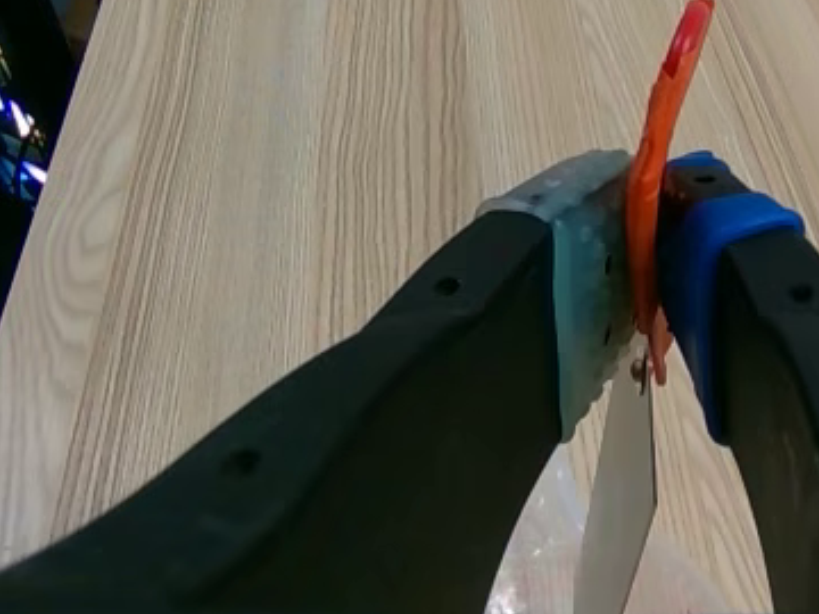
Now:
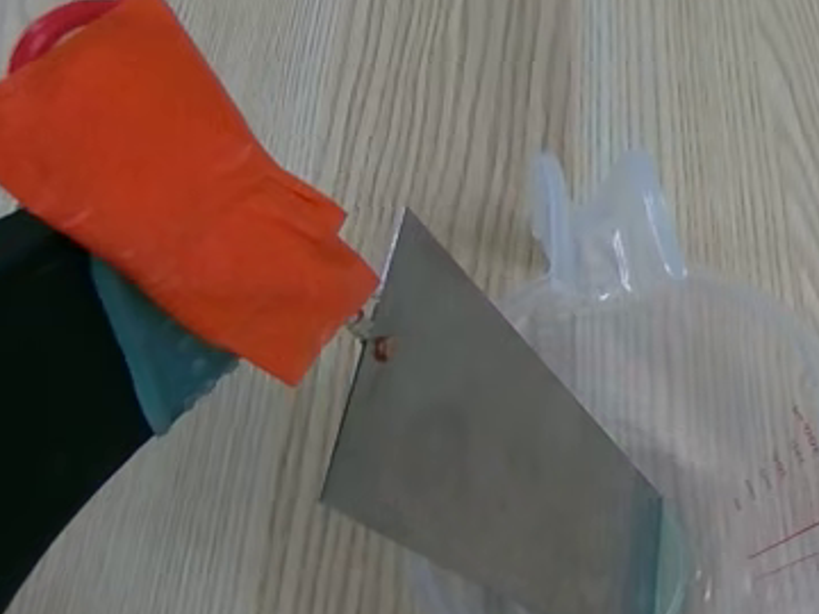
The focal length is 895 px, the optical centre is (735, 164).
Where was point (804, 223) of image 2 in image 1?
[699, 439]
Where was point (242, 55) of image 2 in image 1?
[233, 380]
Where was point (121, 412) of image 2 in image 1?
on the gripper
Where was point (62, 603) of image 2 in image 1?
out of view
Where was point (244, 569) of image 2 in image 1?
out of view
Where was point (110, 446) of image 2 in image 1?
on the gripper
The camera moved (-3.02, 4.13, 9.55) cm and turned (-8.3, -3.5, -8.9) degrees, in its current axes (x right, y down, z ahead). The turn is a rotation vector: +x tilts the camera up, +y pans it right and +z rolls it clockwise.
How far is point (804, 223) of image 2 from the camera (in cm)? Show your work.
Same point in image 1: (699, 439)
Lens distortion: small
With the camera's turn undone = (699, 439) rotated by (8.3, 3.5, 8.9) degrees = (723, 298)
Parallax in x = 723 - 804 = -81 px
Pixels from centre = 723 - 735 = -12 px
Depth = (focal length * move right - pixels from centre * move ahead) / parallax = (895 * (-3.02) - (-12) * 9.55) / (-81) = (-2702.9 - (-114.6)) / (-81) = -2588.3 / (-81) = 32.0 cm
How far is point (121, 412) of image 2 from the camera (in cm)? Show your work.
Same point in image 1: it moves with the camera, so can't triangulate
Depth: about 8.8 cm
